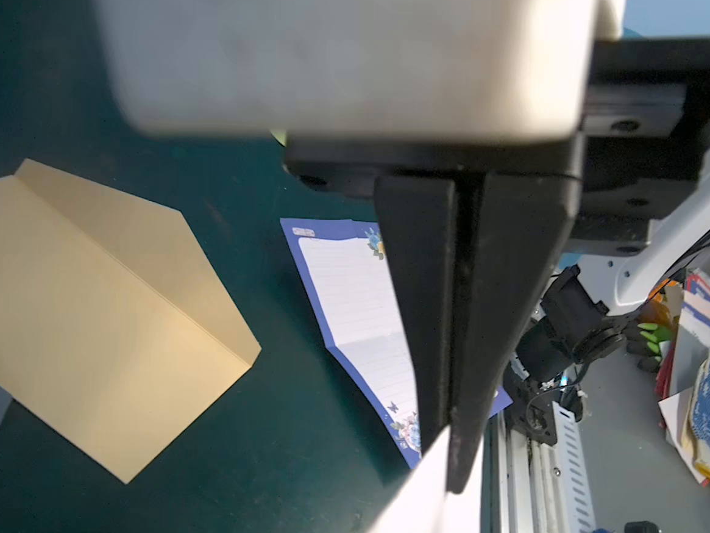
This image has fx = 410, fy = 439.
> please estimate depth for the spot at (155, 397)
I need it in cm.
roughly 28.3 cm
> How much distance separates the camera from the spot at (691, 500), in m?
roughly 0.459 m
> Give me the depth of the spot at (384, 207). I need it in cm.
roughly 10.8 cm
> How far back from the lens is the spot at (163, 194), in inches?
roughly 15.8 in
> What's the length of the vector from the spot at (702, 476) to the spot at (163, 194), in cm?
roughly 76.3 cm
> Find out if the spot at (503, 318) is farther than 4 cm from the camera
yes
